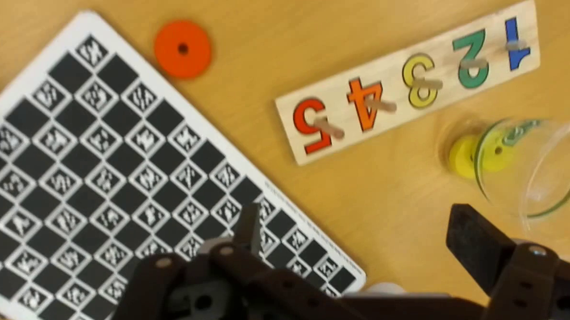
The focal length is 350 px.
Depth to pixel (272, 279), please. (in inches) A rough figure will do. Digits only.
4

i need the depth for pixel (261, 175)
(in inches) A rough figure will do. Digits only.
11

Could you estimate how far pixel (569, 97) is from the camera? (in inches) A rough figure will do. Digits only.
12

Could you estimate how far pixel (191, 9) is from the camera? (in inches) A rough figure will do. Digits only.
9

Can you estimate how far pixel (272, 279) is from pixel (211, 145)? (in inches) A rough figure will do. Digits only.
7

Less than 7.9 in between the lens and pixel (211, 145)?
No

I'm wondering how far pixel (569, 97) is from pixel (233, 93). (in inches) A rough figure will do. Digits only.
12

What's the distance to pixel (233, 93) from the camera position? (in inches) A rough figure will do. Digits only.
10

